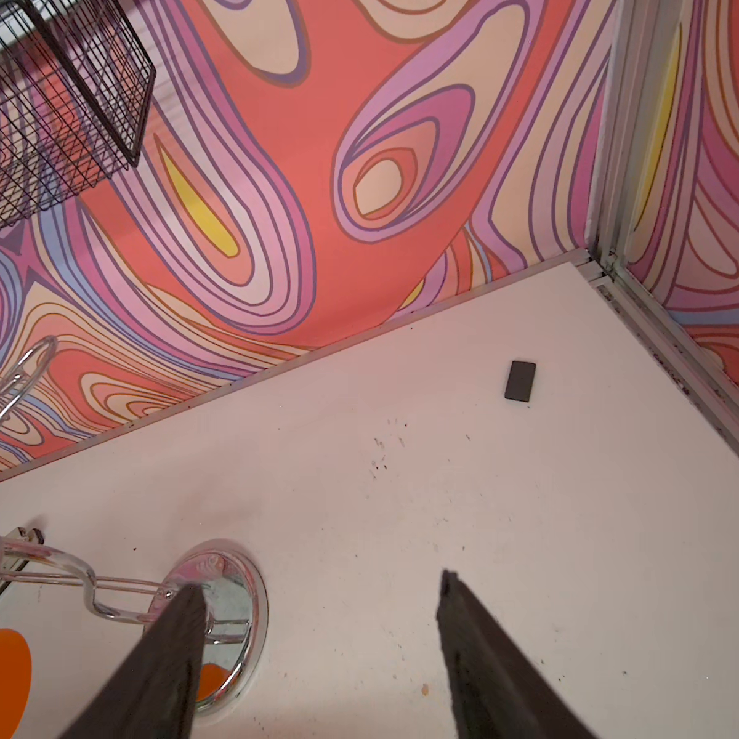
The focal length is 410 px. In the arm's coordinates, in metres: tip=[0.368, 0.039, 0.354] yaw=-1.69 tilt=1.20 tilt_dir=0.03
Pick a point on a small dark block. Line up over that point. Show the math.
Small dark block: pixel (520, 380)
Going straight down, the gripper lands at: (462, 702)
Offset right in the image ≈ 0.128 m
Offset up in the image ≈ 0.268 m
Image right, in the arm's axes = (cos(yaw), sin(yaw)) = (cos(-1.69), sin(-1.69)) = (-0.119, -0.993)
Image up, in the arm's axes = (-sin(yaw), cos(yaw)) = (0.993, -0.119)
Move = offset right × image right + offset up × image up = 0.128 × (-0.119, -0.993) + 0.268 × (0.993, -0.119) = (0.251, -0.159) m
Target = tip + move = (0.368, 0.039) + (0.251, -0.159) = (0.619, -0.120) m
Distance to move = √(0.251² + (-0.159)²) = 0.297 m
Lined up to begin with (within 0.02 m)? 0.297 ≥ 0.02, so no
